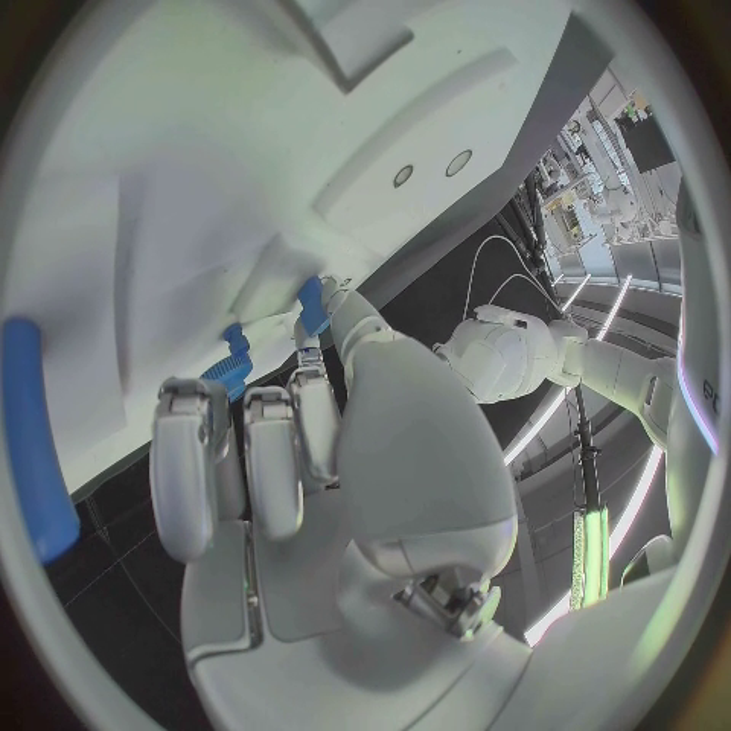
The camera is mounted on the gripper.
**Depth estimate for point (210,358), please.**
12.8 centimetres

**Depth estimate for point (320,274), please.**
13.6 centimetres

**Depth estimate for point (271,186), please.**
5.6 centimetres

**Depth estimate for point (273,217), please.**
6.9 centimetres

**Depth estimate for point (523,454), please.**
243.5 centimetres

